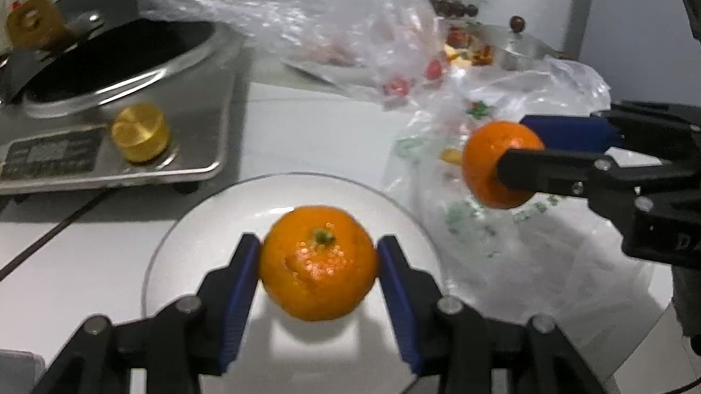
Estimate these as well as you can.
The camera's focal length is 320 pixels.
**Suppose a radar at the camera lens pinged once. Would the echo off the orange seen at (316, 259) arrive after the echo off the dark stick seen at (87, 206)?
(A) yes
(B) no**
B

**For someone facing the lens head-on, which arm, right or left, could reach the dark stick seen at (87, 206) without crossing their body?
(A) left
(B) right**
B

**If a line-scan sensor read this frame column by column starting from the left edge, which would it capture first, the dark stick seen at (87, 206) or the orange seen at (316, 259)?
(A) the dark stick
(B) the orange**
A

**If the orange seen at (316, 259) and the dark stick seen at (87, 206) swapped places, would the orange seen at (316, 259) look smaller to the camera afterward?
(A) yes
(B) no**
A

